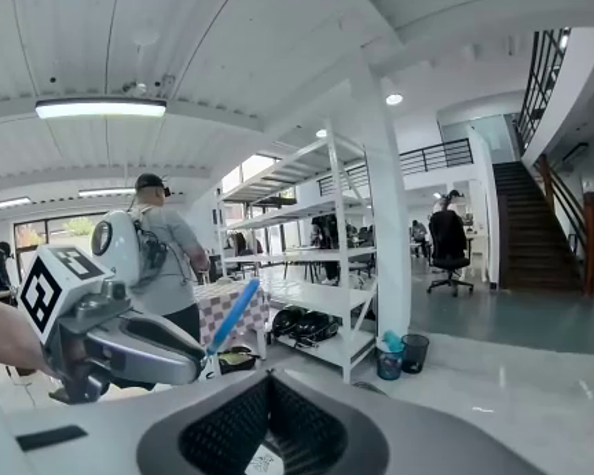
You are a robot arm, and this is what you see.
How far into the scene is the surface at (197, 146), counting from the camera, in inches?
123.9 inches

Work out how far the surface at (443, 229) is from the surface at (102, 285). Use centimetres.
348.0 centimetres

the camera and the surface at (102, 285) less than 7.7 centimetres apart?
no

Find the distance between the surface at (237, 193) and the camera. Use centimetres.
259.5 centimetres

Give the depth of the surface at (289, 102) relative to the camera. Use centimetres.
238.6 centimetres

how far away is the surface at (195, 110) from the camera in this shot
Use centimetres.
215.9 centimetres

